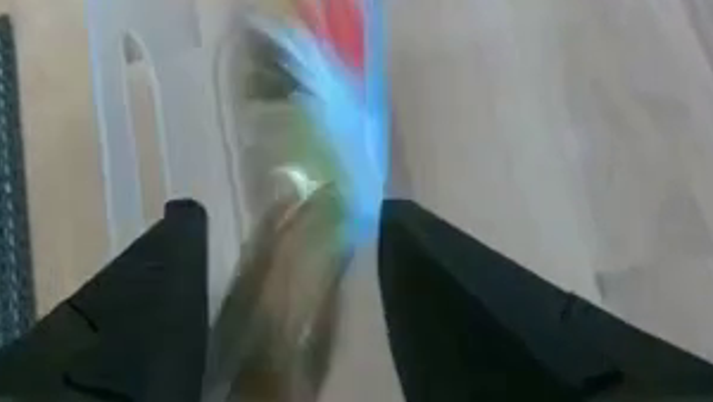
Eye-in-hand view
Estimate the camera's range to the spot at pixel (3, 239).
21.2 centimetres.
In terms of depth, which comes first from the camera: the spot at pixel (124, 265) or the spot at pixel (165, 84)?
The spot at pixel (124, 265).
At what distance from the camera does the spot at pixel (115, 115) appear?
21.9 centimetres.
how far past the spot at pixel (127, 265) is the spot at pixel (419, 13), depth-wise
14.0 centimetres.
distance camera the spot at pixel (141, 274)
7.9 centimetres.
